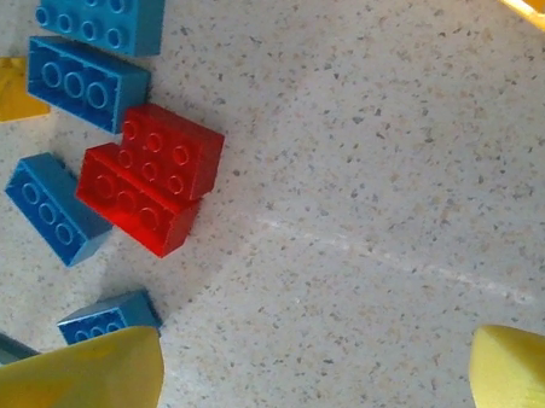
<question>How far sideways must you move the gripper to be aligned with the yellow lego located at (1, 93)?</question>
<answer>Left: 17 centimeters</answer>
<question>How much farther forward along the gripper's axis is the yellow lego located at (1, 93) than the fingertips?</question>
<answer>Approx. 18 centimeters</answer>
